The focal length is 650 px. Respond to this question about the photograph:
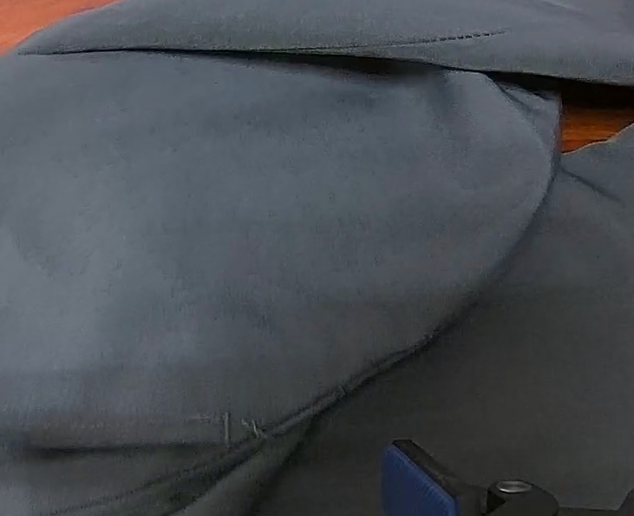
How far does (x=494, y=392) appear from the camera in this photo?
7.77 inches

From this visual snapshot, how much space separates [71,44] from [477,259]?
174 millimetres

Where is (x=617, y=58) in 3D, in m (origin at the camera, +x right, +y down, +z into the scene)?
(0.145, -0.092, 0.269)

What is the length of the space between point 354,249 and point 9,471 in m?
0.13

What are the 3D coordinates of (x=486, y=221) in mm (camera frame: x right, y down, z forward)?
(62, -14, 230)

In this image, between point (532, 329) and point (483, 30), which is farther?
point (483, 30)

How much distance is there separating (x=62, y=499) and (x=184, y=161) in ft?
0.39

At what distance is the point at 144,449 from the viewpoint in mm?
170

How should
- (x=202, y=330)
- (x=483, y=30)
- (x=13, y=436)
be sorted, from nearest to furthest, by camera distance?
(x=13, y=436) → (x=202, y=330) → (x=483, y=30)

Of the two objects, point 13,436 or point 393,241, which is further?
point 393,241

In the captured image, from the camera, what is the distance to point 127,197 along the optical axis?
202 millimetres

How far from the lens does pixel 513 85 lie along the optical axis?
0.27 metres

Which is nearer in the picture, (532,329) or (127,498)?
(127,498)

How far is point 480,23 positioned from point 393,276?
0.12 meters

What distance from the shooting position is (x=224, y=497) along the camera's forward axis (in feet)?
0.55

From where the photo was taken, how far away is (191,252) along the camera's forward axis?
0.648 feet

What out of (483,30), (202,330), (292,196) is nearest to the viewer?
(202,330)

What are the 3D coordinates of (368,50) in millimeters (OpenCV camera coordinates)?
(23, -82, 248)

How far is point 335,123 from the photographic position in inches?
9.28

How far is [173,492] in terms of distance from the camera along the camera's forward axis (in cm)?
16.8

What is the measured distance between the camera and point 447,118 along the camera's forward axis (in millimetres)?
245

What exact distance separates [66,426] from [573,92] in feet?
0.84
